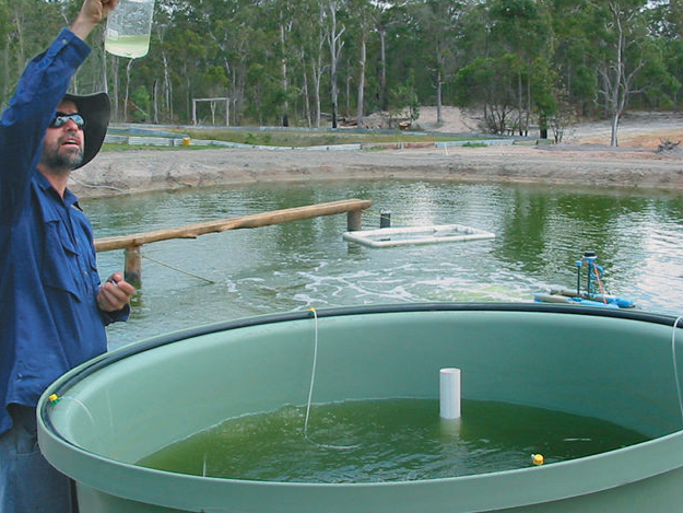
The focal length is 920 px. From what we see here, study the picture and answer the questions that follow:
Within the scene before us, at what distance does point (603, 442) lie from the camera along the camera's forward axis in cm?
313

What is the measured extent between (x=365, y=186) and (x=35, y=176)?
1972 centimetres

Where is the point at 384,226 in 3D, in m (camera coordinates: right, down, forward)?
(0.63, -0.44, 13.59)

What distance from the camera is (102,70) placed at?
2169 inches

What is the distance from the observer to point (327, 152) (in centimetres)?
2787

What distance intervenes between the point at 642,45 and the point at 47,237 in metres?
34.7

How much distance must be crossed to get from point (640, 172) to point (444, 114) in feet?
93.7

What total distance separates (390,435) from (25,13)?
5620cm

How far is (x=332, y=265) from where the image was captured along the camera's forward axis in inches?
441

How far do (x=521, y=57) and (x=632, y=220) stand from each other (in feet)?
85.6

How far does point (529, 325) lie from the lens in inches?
124

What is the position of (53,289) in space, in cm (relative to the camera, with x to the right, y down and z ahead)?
(-75, 9, 240)

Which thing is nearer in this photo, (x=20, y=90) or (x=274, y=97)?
(x=20, y=90)

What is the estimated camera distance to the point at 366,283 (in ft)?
32.9

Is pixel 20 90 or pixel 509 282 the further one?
pixel 509 282

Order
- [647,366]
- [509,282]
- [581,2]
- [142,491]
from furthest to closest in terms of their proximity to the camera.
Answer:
[581,2] > [509,282] > [647,366] > [142,491]

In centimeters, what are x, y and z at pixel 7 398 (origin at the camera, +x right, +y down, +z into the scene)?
(-82, 35, 228)

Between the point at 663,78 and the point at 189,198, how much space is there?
26.8 m

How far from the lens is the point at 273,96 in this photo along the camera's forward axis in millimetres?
49729

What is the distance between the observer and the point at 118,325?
8.35 metres

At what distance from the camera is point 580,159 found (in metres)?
25.3

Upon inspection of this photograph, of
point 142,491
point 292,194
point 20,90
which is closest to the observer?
point 142,491

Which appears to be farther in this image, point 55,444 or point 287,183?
point 287,183
